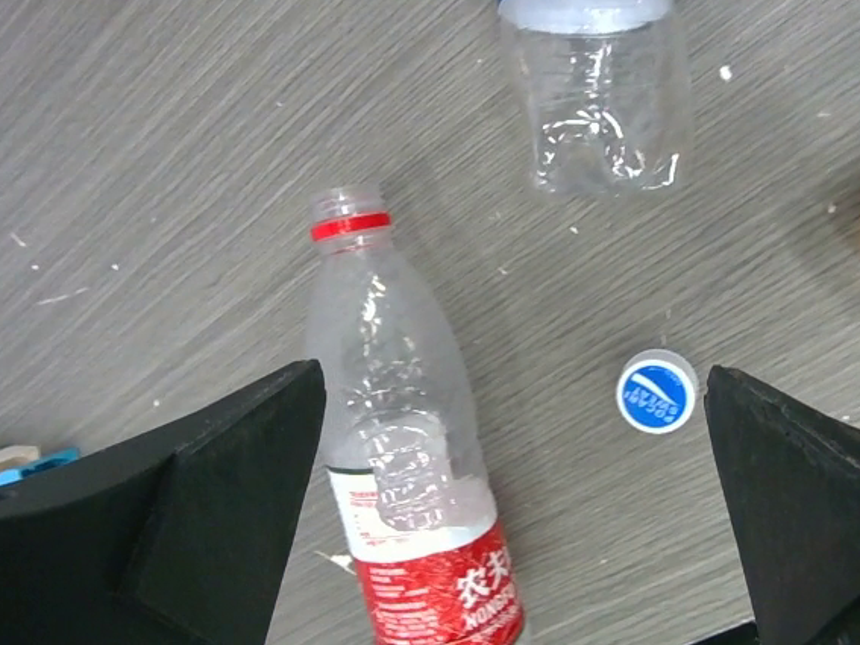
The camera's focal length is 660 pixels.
- For alignment with the blue bottle cap, would you move the gripper left or right?
- right
- Tool tip moves 4 inches along its heading. Still short of the blue bottle cap afterwards? Reply YES or NO.
- NO
